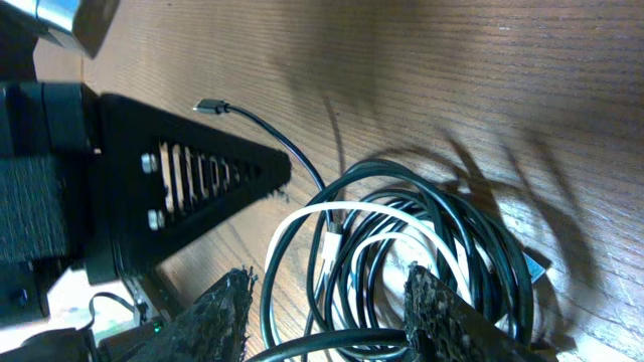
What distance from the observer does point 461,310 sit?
0.070 metres

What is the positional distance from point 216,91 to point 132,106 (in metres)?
0.213

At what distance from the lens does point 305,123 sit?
0.765 ft

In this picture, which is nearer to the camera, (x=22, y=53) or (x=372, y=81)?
(x=22, y=53)

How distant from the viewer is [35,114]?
87mm

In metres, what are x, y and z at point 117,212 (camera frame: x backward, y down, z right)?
(-0.110, 0.011, -0.069)

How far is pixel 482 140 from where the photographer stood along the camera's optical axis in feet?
0.501

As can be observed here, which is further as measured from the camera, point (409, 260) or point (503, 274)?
point (409, 260)

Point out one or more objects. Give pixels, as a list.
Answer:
- black cable [297, 153]

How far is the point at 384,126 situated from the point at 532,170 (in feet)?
0.255

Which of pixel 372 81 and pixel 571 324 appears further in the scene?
pixel 372 81

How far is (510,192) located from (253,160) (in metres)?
0.116

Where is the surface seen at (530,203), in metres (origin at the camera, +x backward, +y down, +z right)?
(-0.141, 0.010, 0.092)

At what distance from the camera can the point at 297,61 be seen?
0.771 feet

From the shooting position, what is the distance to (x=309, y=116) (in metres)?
0.230

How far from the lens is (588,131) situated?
0.126 metres

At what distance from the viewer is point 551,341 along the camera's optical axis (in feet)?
0.455

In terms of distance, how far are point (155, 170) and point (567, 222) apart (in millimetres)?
163
